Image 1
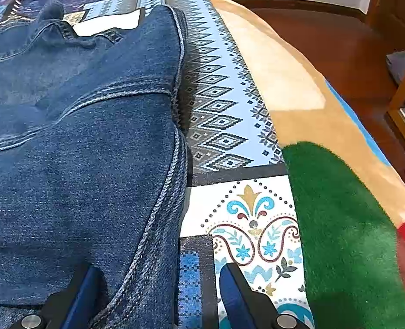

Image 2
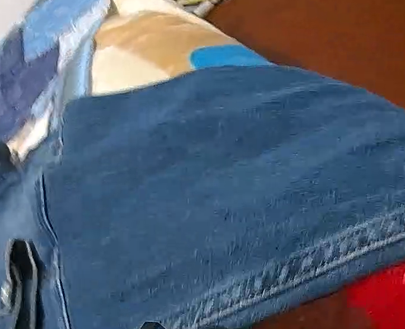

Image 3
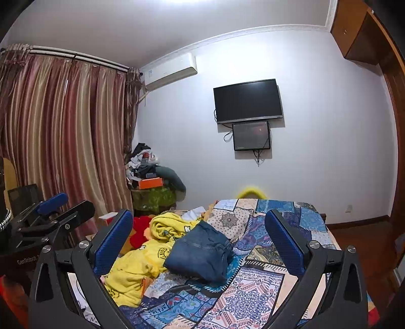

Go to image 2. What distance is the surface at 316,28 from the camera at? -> 981 mm
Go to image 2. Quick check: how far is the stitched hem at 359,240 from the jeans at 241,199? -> 58 mm
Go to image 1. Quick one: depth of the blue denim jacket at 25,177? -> 103 mm
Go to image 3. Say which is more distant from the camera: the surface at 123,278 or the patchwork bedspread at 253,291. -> the surface at 123,278
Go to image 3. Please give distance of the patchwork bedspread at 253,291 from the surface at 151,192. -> 1555 mm
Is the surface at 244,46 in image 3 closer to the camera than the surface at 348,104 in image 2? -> no
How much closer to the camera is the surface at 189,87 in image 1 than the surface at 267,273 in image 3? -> 224 mm
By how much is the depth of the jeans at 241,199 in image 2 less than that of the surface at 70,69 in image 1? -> 45 mm
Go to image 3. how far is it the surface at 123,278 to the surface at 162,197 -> 1403 mm
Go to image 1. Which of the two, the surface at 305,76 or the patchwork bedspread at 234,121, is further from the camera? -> the surface at 305,76
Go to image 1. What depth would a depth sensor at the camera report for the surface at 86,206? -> 102 mm
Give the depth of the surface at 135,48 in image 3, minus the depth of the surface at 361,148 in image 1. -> 1402 mm
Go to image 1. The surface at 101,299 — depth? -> 88 mm
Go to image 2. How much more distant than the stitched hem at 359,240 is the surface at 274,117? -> 73 mm
